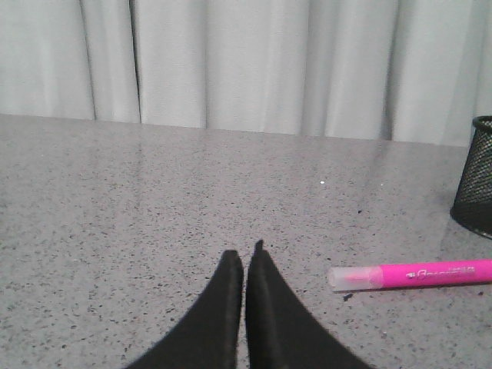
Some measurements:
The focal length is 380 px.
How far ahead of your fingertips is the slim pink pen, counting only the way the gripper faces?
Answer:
124 mm
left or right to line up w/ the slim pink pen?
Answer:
Right
